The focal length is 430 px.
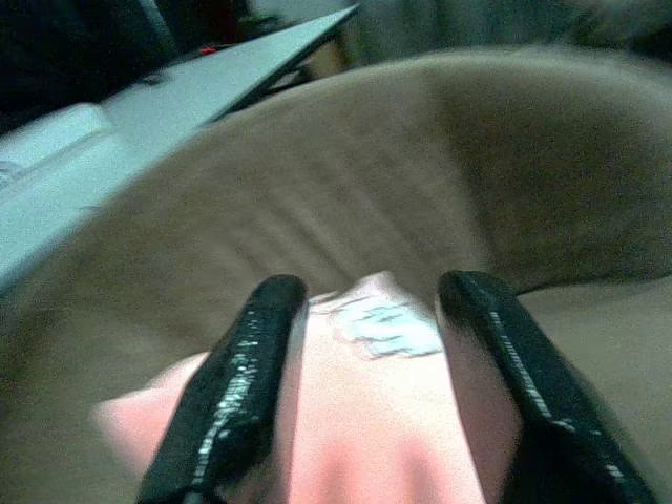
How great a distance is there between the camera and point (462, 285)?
3.44 inches

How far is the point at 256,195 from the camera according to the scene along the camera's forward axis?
1.510ft

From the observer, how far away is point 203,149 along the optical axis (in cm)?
47.9

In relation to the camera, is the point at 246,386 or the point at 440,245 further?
the point at 440,245

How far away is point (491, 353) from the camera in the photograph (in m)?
0.068

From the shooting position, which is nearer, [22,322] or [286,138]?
[22,322]

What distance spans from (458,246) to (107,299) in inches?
15.46

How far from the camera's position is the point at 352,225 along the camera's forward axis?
0.491 meters

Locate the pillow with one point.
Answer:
[366,420]

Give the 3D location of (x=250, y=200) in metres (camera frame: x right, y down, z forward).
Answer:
(-0.094, -0.055, 0.457)

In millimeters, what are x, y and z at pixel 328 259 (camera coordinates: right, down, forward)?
(-11, 9, 471)

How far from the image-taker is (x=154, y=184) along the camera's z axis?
44.5cm

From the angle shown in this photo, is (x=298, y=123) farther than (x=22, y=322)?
Yes

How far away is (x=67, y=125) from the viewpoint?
2.763ft

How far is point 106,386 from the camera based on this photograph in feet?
1.034

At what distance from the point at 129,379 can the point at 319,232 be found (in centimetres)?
23.4

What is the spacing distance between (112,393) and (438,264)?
0.372m

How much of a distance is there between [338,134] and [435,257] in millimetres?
190
